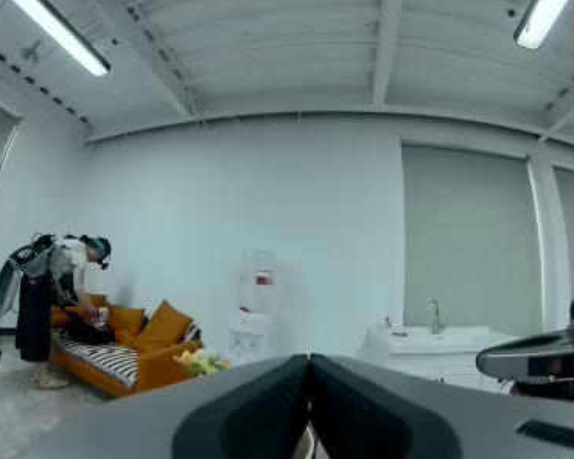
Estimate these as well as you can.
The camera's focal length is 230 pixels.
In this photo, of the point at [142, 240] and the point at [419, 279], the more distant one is the point at [142, 240].
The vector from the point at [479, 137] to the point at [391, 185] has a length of 1.15 m.
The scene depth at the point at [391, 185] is 1.87 m.
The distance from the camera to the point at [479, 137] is 1.82 m.
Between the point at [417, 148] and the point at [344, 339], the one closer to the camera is the point at [344, 339].
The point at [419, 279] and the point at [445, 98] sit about 1.71 m from each other.
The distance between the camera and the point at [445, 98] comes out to 1.79 m.
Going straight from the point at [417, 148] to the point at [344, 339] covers 1.89 m.
